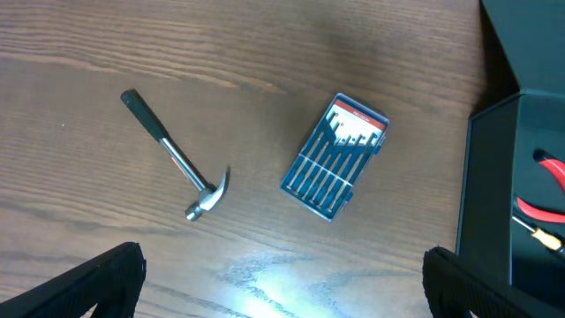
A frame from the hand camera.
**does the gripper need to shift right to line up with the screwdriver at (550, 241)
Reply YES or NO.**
YES

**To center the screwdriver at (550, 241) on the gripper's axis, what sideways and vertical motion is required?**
10.7in to the right, 5.1in down

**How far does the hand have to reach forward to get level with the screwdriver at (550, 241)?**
6.0in

